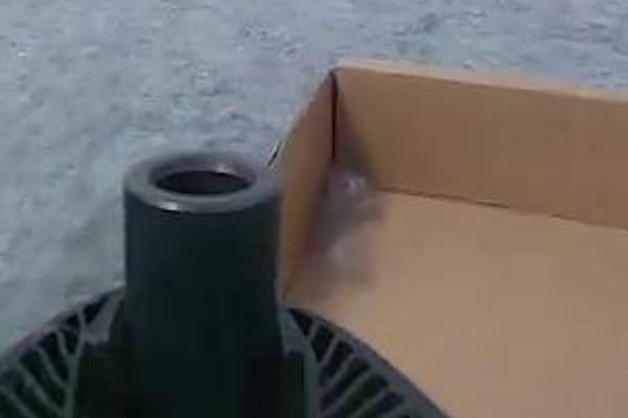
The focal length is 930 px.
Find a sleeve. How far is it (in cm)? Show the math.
Pixel: (198, 300)
Edges: (113, 321), (279, 307)
Span in pixels = √((279 − 113)² + (321 − 307)²) = 167 px
Real span ≈ 2.0 cm
Depth = focal length × real span ÷ span in pixels = 930 × 2.0 ÷ 167 = 11.1 cm
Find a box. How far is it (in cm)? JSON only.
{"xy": [577, 315], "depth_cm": 23.7}
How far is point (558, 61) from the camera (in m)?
0.35
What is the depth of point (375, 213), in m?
0.27
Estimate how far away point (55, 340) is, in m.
0.11
